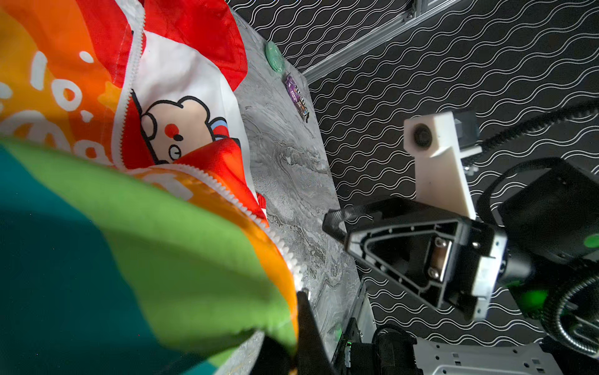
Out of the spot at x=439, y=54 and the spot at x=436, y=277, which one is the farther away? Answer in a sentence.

Comparing the spot at x=439, y=54 with the spot at x=436, y=277, the object at greater depth is the spot at x=439, y=54.

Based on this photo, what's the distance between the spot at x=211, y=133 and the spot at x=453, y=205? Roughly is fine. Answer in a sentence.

Measured point to point, the spot at x=211, y=133 and the spot at x=453, y=205 are 23 cm apart.

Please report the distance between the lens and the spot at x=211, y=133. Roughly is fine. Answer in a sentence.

From where the picture was taken, the spot at x=211, y=133 is about 21 cm away.

